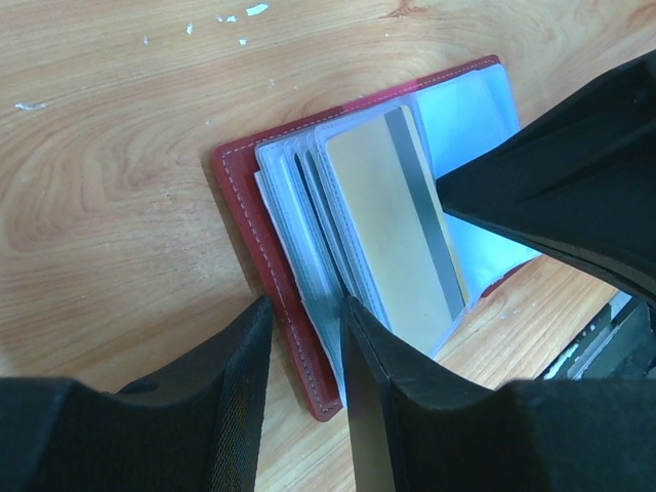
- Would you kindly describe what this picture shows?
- Black gripper fingers surround an open dark red card holder with clear plastic sleeves, lying on a wood-grain surface.
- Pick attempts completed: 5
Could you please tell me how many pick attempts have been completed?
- 5 pick attempts have been completed.
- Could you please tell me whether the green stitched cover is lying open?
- It's open, but the cover is dark red.
- The dark red card holder seen at <247, 220> closer than 6.6 centimetres to the lens?
- No.
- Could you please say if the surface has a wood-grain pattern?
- Yes, it does.
- Which of the two, point <221, 156> or point <447, 95>, is further from the camera?
- Point <447, 95>.
